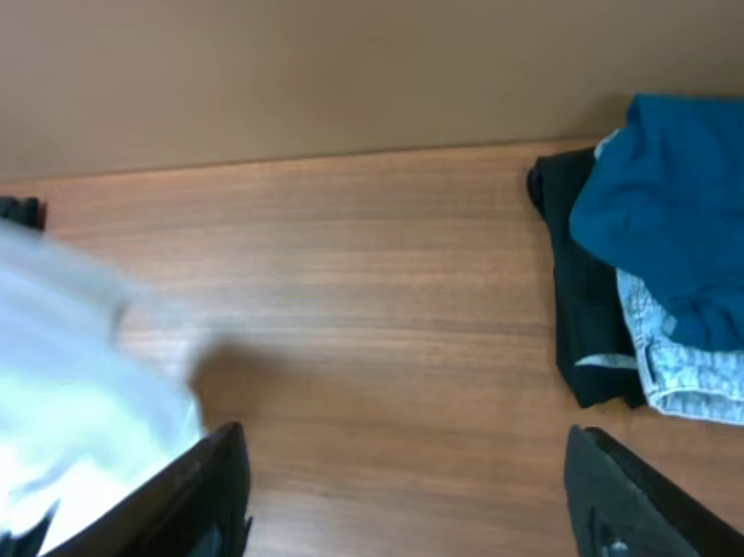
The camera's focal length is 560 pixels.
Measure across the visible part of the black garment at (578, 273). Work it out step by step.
Real size ≈ 25.5 cm
Endpoints: (554, 157), (605, 402)
Size in pixels = √((605 - 554)² + (402 - 157)²) = 250 px
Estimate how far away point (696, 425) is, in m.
0.480
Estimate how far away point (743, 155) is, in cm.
46.2
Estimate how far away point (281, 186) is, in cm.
72.3
